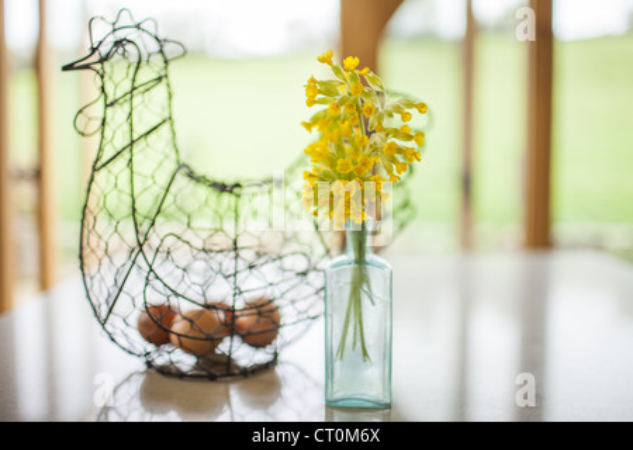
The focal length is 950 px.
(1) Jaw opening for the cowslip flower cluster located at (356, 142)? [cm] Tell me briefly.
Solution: I'd say 9.6 cm.
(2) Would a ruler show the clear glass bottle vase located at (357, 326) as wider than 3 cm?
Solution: yes
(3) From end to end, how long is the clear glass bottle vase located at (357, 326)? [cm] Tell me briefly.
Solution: 15.3 cm or so.
